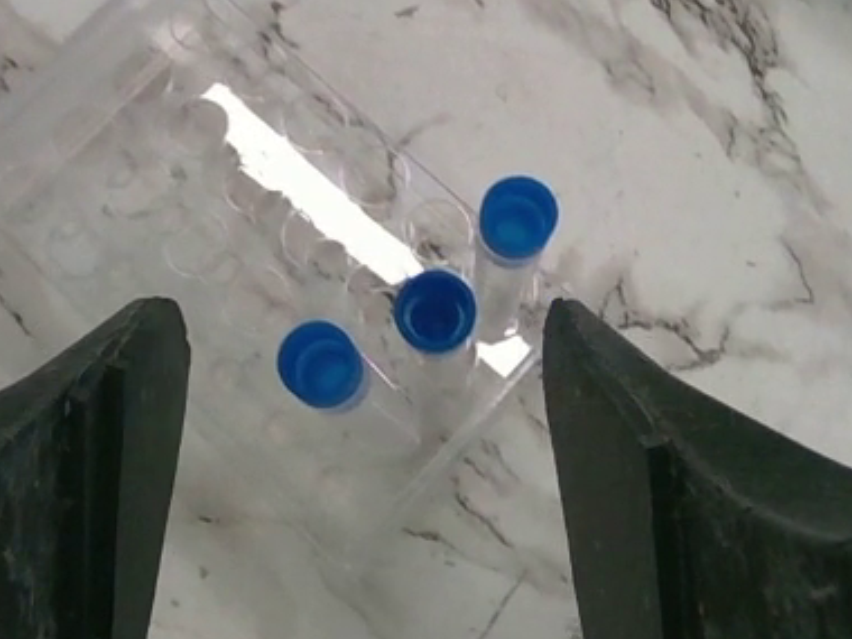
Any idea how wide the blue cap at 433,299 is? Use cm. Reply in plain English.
Side to side, the width of the blue cap at 433,299 is about 1.3 cm.
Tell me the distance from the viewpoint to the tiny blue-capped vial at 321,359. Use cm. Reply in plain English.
From where the picture was taken, the tiny blue-capped vial at 321,359 is about 15.4 cm away.
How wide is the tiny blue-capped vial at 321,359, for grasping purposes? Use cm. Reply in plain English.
Width-wise, the tiny blue-capped vial at 321,359 comes in at 1.4 cm.
